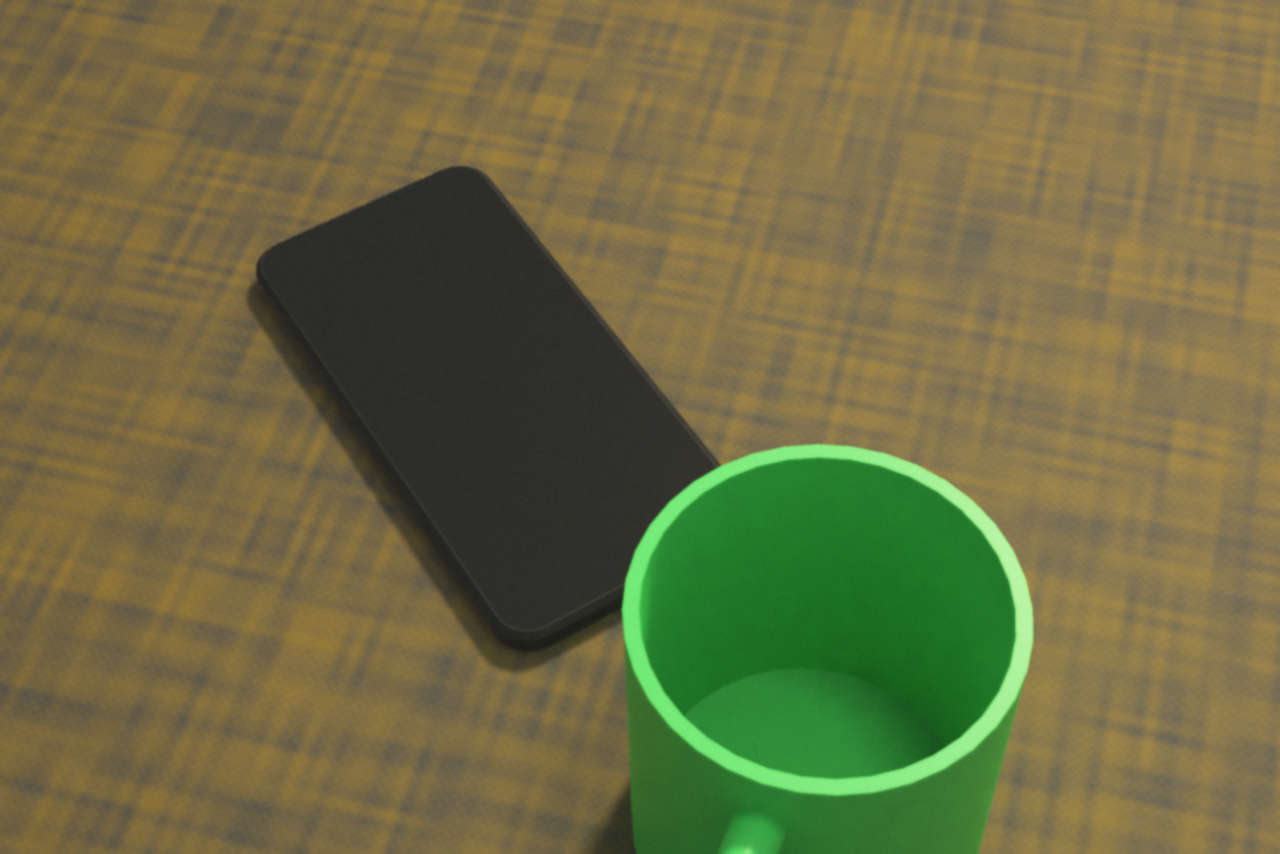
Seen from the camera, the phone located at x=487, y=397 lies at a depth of 51.4 centimeters.
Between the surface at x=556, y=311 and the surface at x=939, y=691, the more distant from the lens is the surface at x=556, y=311.
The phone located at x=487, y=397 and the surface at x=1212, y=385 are 18.4 centimeters apart.
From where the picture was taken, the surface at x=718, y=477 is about 40.2 centimeters away.
